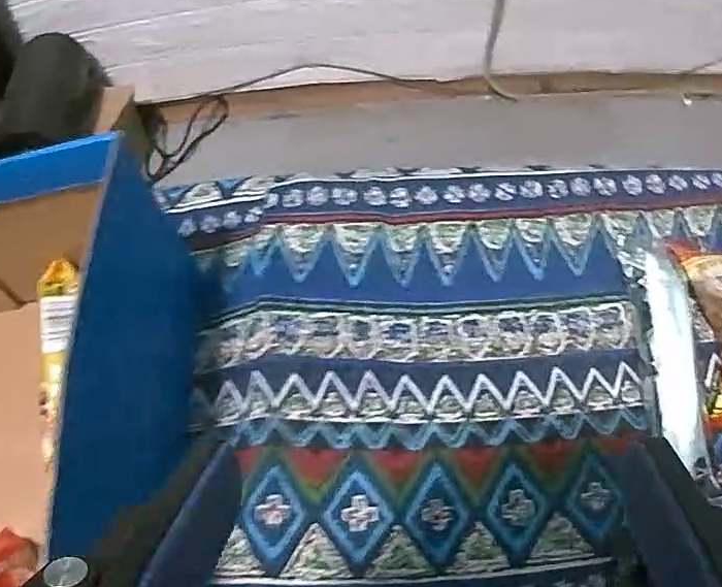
1. Tell me which of the spot at (477, 83) and the spot at (276, 180) is more distant from the lens.
the spot at (477, 83)
2. Work out how far the spot at (706, 315) is from the spot at (337, 326). A rough figure will do.
18 centimeters
3. Along the viewing direction, how far away is the spot at (434, 549)? A rough figure will do.
25 centimeters
4. How far off is the spot at (434, 549) from the spot at (477, 83)? A rough figure will do.
79 centimeters
